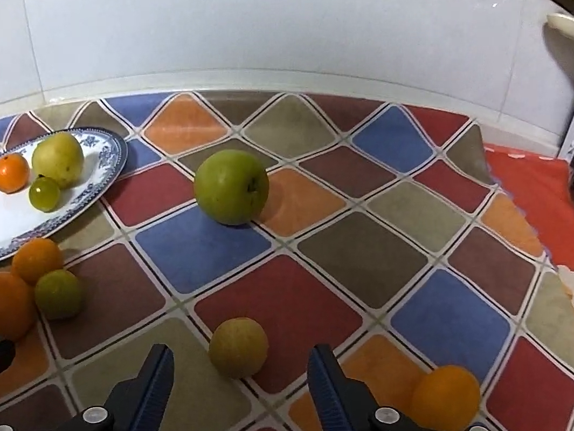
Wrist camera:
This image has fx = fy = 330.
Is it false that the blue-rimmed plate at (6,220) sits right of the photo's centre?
Yes
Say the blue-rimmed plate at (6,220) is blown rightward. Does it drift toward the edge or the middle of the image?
The middle
